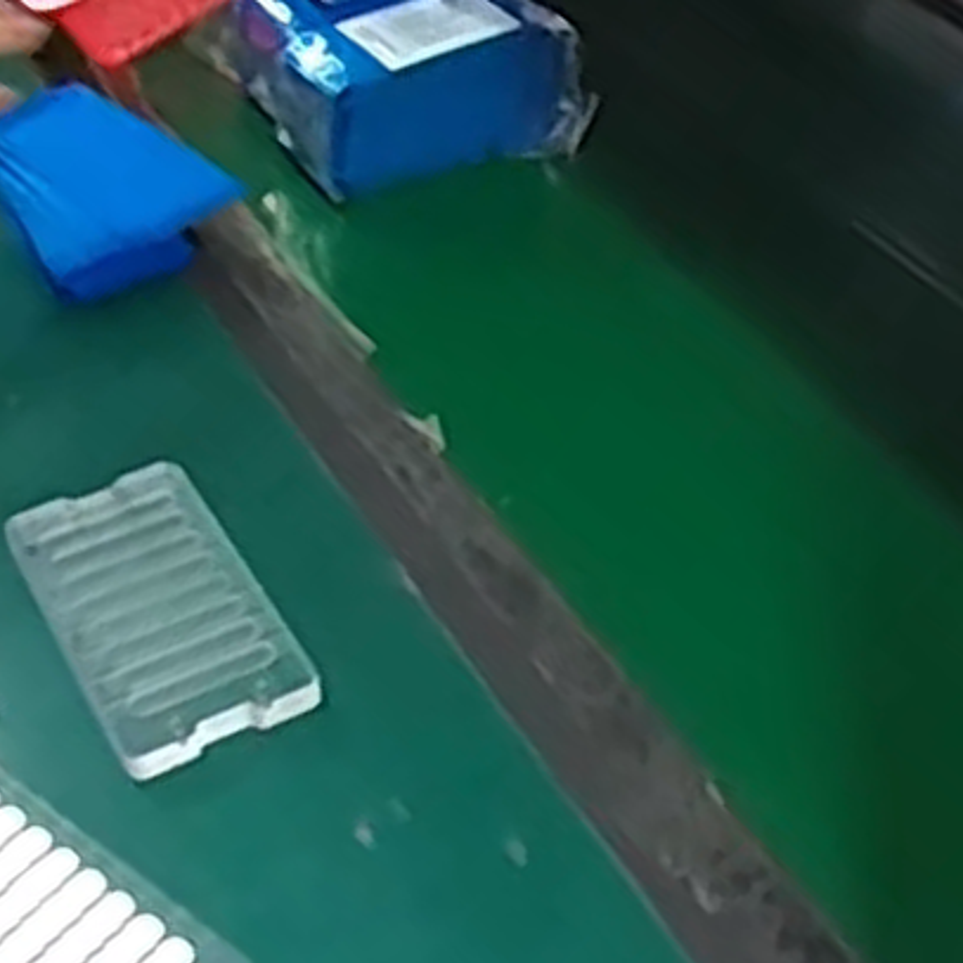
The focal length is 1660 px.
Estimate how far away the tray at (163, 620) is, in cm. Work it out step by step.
Endpoints: (61, 497), (193, 761)
Physical size ≈ 10.1 cm
Size in pixels = sqrt((193 - 61)^2 + (761 - 497)^2) = 295 px
Depth = focal length * physical size / size in pixels = 1660 * 10.1 / 295 = 56.8 cm
